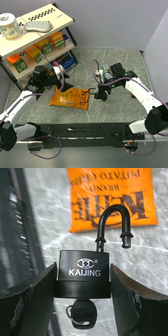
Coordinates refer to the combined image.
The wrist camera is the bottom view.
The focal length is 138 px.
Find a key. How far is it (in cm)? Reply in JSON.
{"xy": [83, 316], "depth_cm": 13.5}
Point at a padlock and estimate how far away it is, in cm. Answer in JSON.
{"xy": [84, 273], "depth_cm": 13.4}
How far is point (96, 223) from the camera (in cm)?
25.6
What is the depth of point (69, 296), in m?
0.13
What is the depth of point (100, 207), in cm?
24.9
